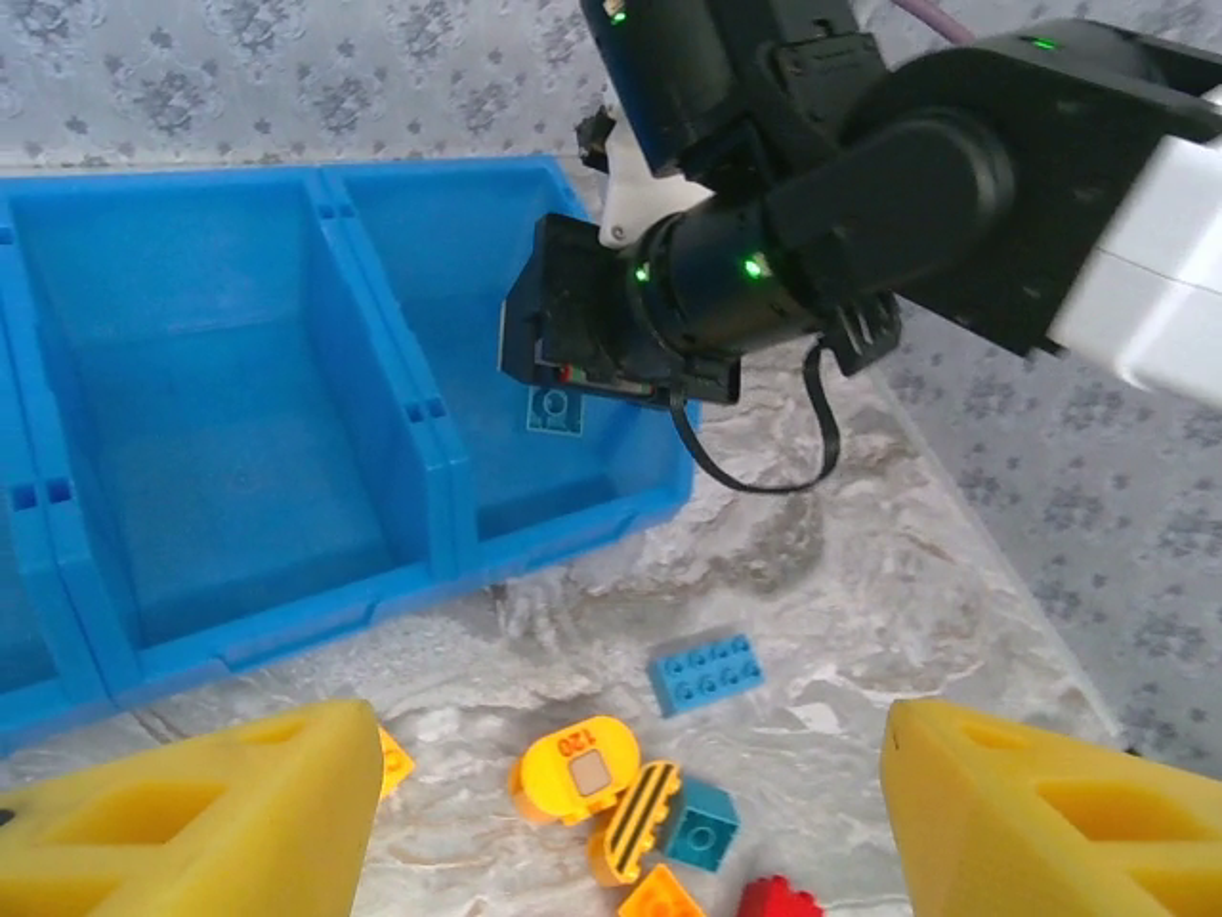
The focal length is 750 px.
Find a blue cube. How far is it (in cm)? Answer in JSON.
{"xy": [697, 831], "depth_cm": 39.6}
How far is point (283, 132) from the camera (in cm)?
56.3
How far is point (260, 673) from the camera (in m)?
0.376
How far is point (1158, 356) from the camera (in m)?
0.158
